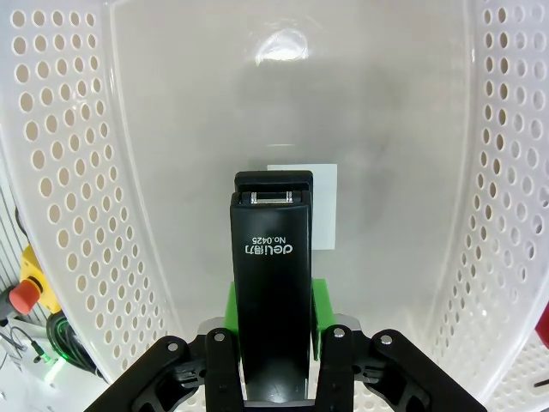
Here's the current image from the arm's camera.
Answer this for the image: the spot at pixel (395, 84) closer to the camera than the spot at pixel (436, 200)? Return a boolean. True
Estimate the distance between the camera and the spot at pixel (65, 190). Report lengths in centimeters. Round it. Approximately 12 centimetres.
Give an estimate of the distance between the spot at pixel (88, 337) and the spot at pixel (410, 48). Report lengths in centimeters. Round it. Approximately 21 centimetres.
Is the spot at pixel (146, 262) less than 10 centimetres from the camera? Return a boolean. False
